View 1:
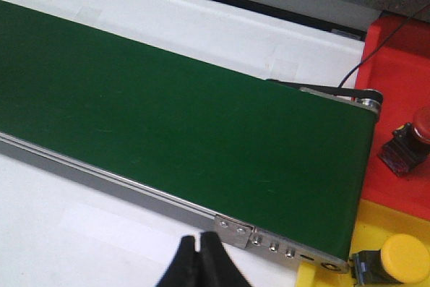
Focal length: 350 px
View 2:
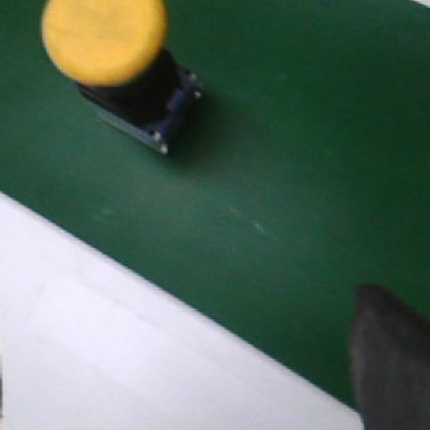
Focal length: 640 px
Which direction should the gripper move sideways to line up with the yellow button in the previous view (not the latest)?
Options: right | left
right

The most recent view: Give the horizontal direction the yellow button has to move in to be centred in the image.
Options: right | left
right

